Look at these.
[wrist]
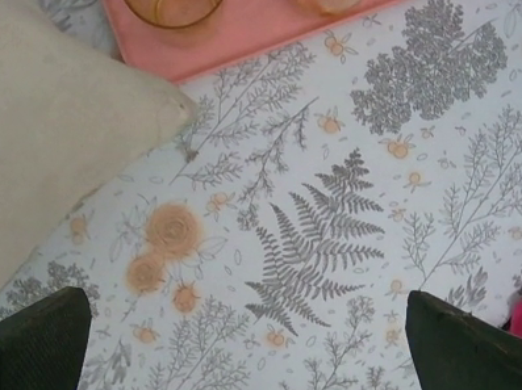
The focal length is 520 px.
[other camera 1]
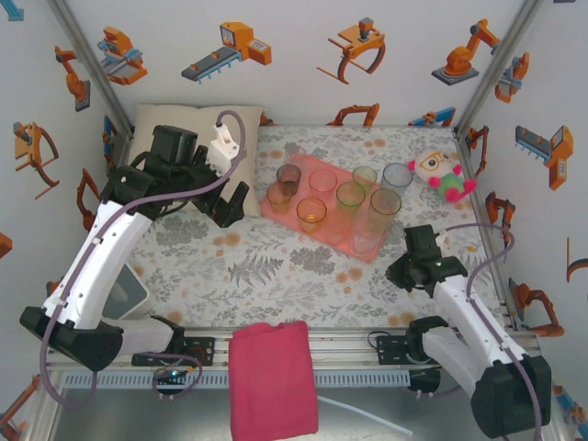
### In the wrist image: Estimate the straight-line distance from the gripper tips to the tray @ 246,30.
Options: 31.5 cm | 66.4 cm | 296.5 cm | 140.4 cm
31.5 cm

